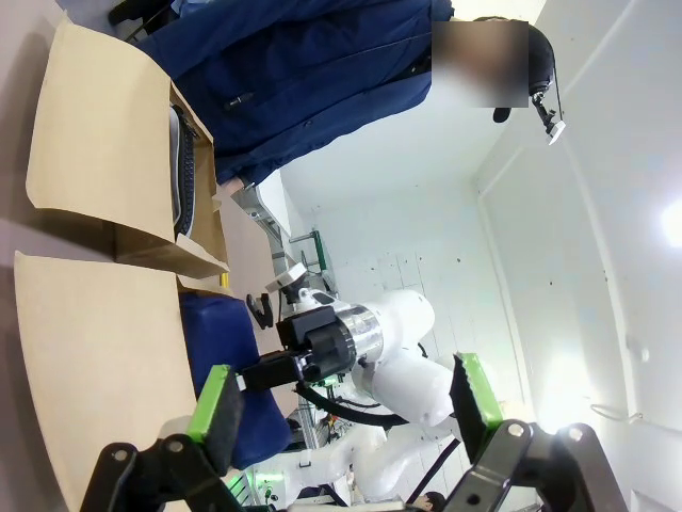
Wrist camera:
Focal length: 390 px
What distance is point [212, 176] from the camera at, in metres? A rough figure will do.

0.6 metres

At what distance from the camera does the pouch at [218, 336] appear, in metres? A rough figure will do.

0.4 metres

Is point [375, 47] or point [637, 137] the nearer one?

Point [375, 47]

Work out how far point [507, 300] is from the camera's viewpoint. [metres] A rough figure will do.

3.3 metres

